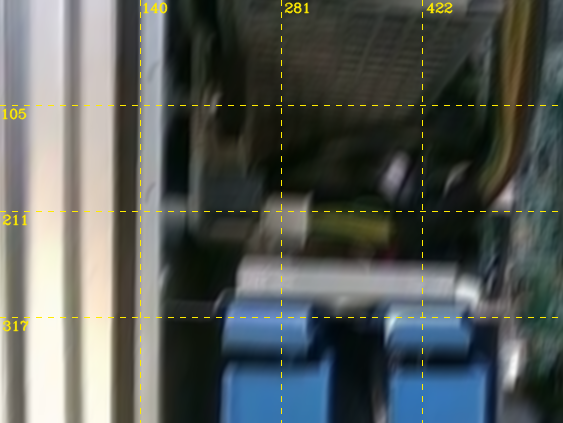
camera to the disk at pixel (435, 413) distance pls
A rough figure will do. About 155 mm
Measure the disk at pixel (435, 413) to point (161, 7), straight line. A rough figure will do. About 91 mm
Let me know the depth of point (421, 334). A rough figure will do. About 153 mm
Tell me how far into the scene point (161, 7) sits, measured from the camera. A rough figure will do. About 151 mm
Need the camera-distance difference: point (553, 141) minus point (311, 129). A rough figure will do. About 40 mm
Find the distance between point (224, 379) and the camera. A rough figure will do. About 155 mm
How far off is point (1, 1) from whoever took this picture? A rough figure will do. About 327 mm
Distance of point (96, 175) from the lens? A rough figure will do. About 318 mm
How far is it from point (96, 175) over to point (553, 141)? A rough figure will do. About 173 mm
